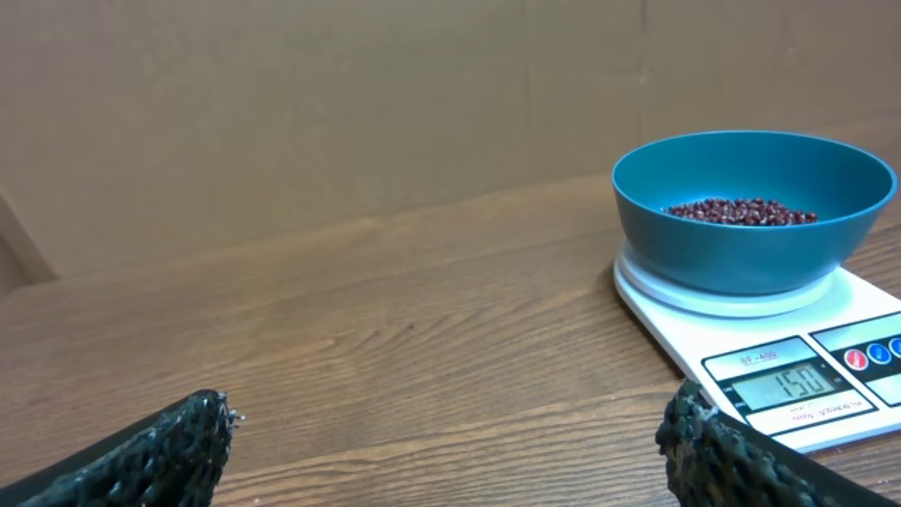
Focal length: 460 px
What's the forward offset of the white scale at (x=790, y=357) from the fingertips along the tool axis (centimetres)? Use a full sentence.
The axial distance from the jaws to the white scale at (x=790, y=357) is 15.2 cm.

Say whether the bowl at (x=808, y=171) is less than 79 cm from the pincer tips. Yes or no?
Yes.

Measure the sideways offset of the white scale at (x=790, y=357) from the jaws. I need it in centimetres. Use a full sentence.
To line the gripper up with the white scale at (x=790, y=357), it needs to move 20.7 cm to the right.

